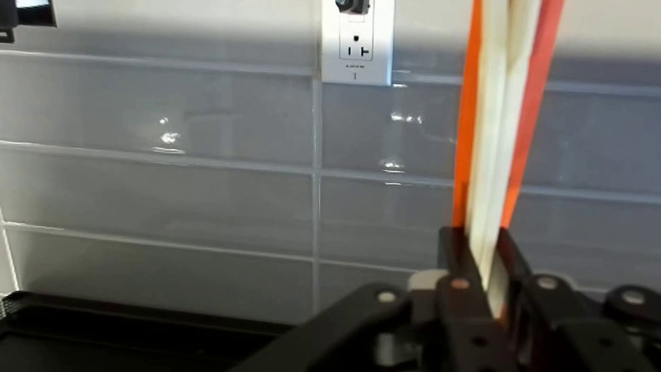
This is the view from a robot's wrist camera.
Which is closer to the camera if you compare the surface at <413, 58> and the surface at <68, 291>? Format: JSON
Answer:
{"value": "surface at <413, 58>"}
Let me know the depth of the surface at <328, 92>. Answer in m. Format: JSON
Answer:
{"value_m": 0.536}
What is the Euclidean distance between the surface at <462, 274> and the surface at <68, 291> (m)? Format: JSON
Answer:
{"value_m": 0.694}
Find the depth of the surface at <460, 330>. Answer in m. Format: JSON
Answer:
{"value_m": 0.097}
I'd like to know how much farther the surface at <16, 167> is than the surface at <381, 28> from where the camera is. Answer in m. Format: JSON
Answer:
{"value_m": 0.165}
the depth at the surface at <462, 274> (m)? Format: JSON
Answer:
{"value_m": 0.127}
